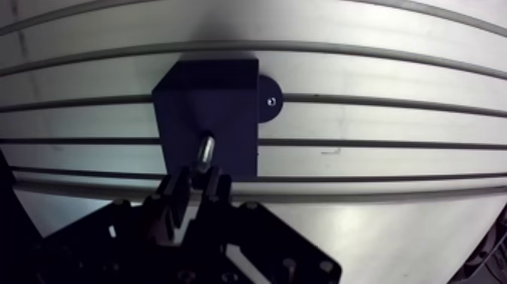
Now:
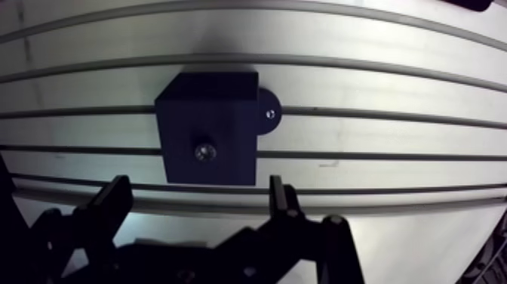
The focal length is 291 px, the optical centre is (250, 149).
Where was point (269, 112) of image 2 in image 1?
[270, 99]
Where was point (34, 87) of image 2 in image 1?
[31, 80]
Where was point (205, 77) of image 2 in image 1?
[204, 65]
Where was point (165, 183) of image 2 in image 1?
[165, 172]
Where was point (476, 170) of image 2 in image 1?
[479, 158]
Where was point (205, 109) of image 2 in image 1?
[204, 99]
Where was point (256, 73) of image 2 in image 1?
[256, 60]
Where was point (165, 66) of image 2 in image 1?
[163, 54]
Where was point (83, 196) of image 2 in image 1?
[83, 187]
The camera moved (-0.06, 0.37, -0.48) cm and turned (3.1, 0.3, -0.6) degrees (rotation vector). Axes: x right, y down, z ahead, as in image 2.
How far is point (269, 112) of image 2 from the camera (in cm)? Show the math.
In image 1: (270, 99)
Lens distortion: small
Corrected for the turn = (270, 99) rotated by (-3.1, -0.3, 0.6) degrees = (269, 115)
Disparity in y = 115 − 112 = 3 px, too small to triangulate
Depth by eye ≈ 26.3 cm
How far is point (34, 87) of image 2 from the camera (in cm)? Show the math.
In image 1: (31, 80)
Lens distortion: too large to triangulate
Depth by eye ≈ 26.2 cm
